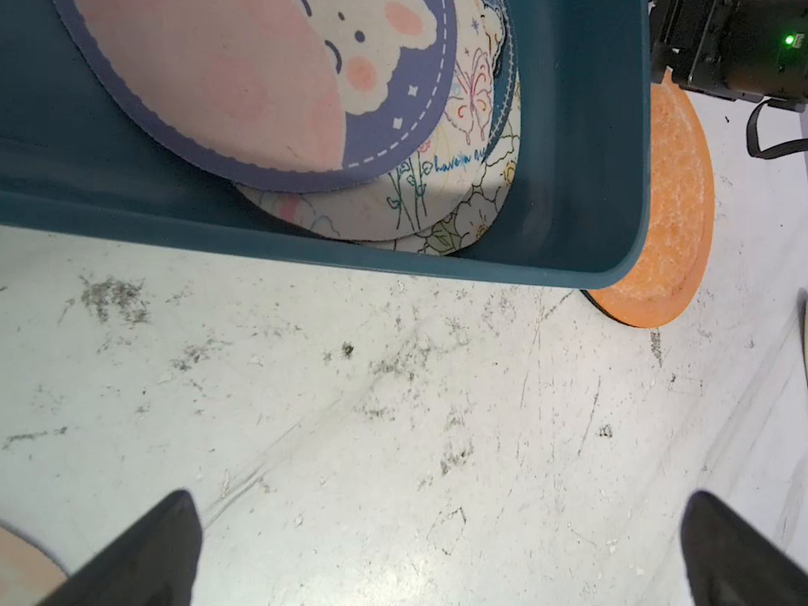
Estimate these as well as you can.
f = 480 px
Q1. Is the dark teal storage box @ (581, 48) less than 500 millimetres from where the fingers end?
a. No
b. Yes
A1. b. Yes

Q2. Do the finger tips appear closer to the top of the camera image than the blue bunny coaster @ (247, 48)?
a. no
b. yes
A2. a. no

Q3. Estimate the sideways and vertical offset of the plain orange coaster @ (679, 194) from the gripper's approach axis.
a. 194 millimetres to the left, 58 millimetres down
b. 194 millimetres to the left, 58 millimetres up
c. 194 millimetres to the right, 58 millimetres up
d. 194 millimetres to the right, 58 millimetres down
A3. d. 194 millimetres to the right, 58 millimetres down

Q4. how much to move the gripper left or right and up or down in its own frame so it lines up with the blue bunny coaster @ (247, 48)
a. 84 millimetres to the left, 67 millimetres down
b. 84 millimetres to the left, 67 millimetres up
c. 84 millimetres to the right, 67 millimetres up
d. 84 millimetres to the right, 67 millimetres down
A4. b. 84 millimetres to the left, 67 millimetres up

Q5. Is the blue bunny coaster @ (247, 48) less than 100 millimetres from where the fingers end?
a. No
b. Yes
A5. a. No

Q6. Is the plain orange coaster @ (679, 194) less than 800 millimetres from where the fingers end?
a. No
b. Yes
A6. b. Yes

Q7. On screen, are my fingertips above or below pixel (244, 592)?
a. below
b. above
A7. b. above

